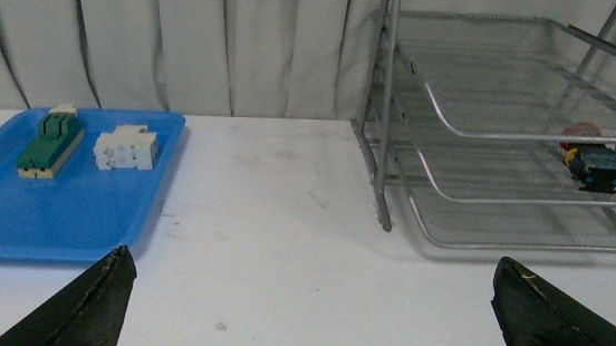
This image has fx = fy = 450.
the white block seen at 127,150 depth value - 595 mm
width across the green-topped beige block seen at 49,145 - 59 mm
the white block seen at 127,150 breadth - 84 mm
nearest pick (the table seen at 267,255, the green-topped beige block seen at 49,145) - the table
